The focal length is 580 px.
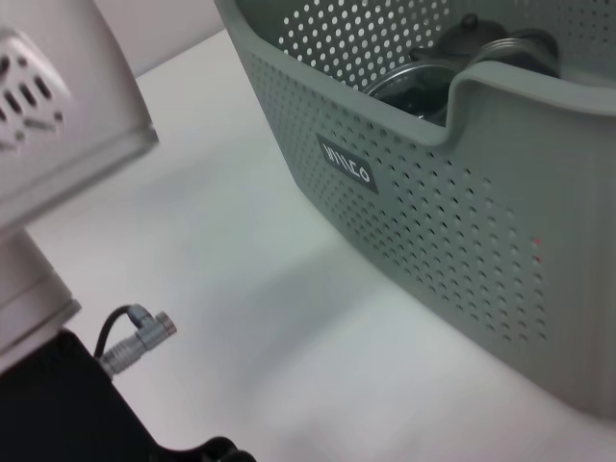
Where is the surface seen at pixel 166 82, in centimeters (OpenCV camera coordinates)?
(-18.2, -18.8, 72.8)

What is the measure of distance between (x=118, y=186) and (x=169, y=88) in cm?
18.5

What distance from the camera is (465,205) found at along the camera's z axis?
0.792ft

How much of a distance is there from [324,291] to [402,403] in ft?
0.34

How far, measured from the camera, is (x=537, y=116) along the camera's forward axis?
0.17 meters

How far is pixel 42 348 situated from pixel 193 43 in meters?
0.69

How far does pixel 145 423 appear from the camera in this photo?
0.37 meters

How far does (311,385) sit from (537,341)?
0.453 feet

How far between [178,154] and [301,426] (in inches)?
13.73

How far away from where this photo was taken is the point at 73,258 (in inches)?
20.44

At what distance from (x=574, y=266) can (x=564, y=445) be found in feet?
0.39

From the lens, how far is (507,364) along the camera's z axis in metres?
0.31

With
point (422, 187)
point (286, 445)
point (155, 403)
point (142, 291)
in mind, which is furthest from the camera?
point (142, 291)

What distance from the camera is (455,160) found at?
0.23 m

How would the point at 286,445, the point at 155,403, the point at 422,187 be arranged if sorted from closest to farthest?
the point at 422,187
the point at 286,445
the point at 155,403

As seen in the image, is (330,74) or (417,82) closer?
(417,82)

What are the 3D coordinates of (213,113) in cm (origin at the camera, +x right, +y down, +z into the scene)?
(-10.9, -13.1, 63.3)

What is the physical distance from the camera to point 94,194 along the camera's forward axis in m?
0.58

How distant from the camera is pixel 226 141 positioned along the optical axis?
58.2 cm

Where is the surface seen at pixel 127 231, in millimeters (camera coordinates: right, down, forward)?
(-166, -2, 523)

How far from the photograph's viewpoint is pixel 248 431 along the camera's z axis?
33.9cm

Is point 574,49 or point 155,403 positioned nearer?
point 155,403
